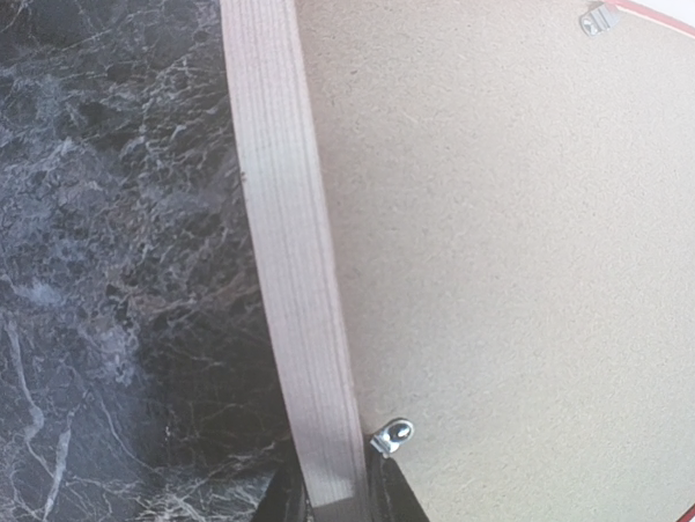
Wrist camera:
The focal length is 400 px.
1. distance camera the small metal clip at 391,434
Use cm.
9.9 cm.
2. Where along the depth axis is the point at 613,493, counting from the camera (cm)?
13.7 cm.
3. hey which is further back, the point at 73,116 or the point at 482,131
The point at 482,131.
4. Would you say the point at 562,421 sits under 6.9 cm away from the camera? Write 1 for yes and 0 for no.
0
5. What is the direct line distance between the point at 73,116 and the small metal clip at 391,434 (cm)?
11.5 cm.
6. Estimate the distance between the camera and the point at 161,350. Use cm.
9.0 cm.
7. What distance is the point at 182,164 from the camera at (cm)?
8.5 cm.
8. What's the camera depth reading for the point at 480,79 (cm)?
9.6 cm.
